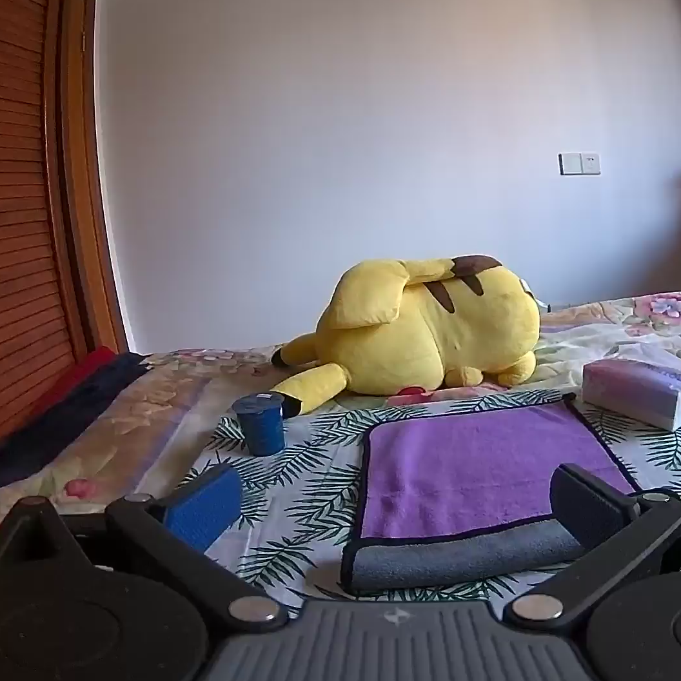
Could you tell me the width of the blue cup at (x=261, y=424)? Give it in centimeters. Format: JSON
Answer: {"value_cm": 6}
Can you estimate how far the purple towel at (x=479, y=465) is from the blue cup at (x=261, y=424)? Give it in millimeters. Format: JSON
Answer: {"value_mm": 269}
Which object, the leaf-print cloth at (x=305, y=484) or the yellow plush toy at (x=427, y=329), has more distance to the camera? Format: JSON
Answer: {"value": "yellow plush toy"}
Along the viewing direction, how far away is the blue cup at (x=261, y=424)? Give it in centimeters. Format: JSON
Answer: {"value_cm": 58}
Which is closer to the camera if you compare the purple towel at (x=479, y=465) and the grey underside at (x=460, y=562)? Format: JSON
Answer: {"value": "grey underside"}
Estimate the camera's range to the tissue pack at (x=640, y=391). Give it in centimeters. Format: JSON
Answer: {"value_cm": 56}
